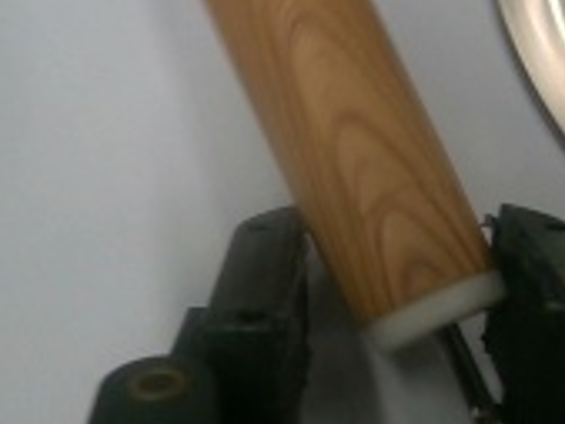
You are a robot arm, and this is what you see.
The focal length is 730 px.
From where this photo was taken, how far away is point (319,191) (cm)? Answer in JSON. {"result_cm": 8.7}
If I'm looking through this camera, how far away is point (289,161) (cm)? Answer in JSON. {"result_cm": 9.0}
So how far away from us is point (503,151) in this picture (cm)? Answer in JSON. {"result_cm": 12.1}
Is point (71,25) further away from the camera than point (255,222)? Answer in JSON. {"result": true}
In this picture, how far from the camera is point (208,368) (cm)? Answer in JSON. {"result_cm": 6.7}
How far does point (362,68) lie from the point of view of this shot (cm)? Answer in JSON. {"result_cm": 8.7}
